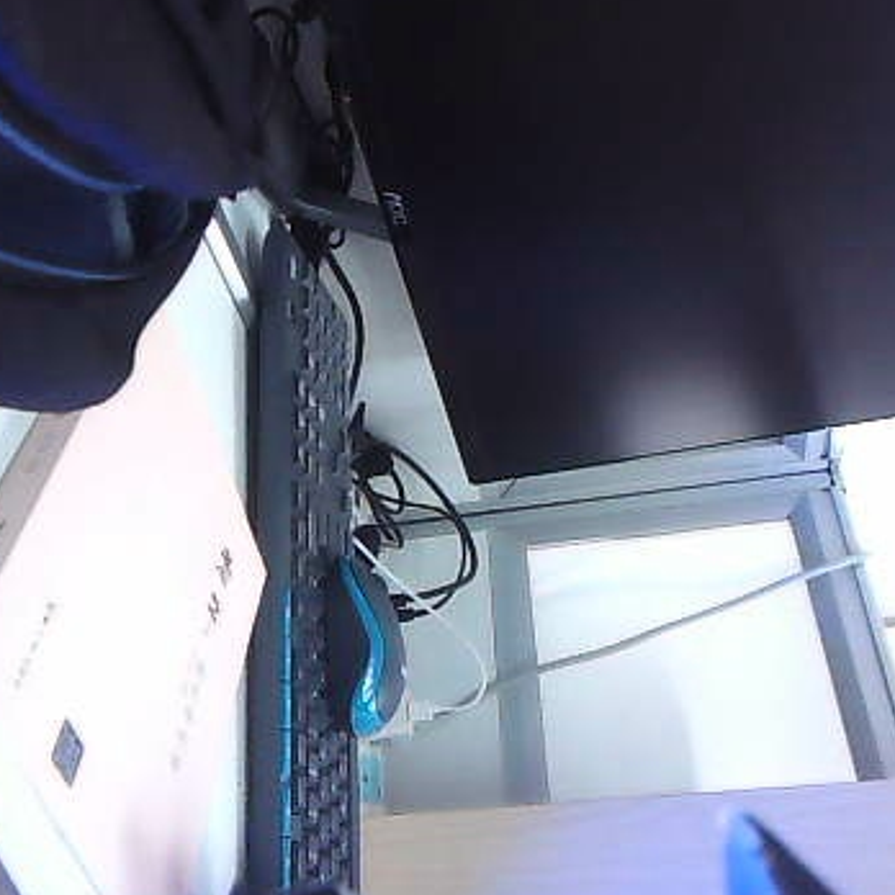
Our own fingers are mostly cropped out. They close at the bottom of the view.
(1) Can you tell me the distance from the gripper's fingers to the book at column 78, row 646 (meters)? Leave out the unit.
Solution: 0.279
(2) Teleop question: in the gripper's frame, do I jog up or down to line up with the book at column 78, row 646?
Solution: down
